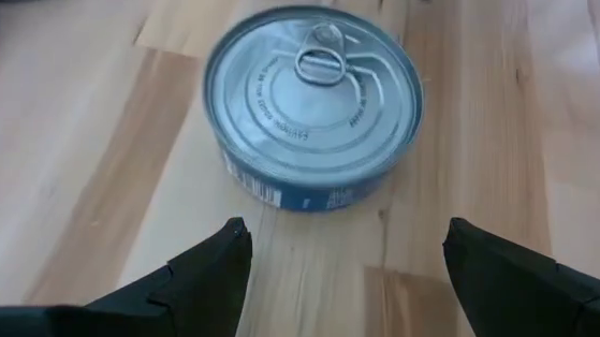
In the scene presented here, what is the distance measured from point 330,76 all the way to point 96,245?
0.117 meters

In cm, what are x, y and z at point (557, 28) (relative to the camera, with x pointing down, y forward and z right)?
(-9.1, 21.9, 16.8)

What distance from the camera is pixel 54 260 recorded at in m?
0.137

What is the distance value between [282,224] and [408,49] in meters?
0.126

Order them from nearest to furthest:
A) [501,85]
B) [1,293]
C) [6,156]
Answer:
[1,293] → [6,156] → [501,85]

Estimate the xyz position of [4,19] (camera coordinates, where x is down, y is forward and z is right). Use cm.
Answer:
(-7.5, 18.2, -14.8)

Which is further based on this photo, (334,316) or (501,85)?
(501,85)

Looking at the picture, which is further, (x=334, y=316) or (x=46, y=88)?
(x=46, y=88)

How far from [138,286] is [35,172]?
0.119 meters

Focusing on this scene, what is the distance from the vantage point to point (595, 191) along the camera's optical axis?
17.0 cm

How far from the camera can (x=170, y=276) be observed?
2.74 inches

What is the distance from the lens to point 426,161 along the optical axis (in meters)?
0.169

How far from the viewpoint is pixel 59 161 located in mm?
154

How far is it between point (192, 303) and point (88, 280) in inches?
3.66

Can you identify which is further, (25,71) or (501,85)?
(501,85)

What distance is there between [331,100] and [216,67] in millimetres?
47

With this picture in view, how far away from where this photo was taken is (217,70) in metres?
0.138

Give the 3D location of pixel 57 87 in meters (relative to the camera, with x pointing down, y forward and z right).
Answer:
(-0.038, 0.169, -0.114)

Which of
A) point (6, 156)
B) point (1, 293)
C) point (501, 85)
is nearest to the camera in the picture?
point (1, 293)

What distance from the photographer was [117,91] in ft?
0.561

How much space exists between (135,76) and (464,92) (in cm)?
17.3

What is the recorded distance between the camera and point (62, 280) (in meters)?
0.134

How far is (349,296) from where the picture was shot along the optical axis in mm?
140
